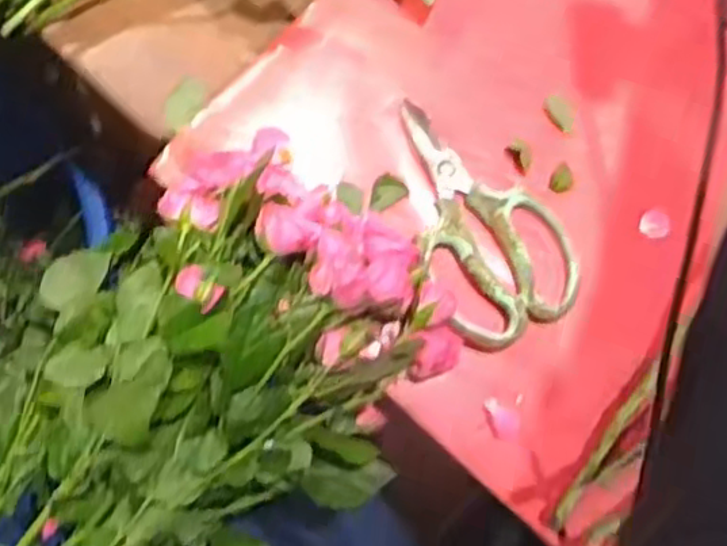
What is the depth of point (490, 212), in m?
0.496
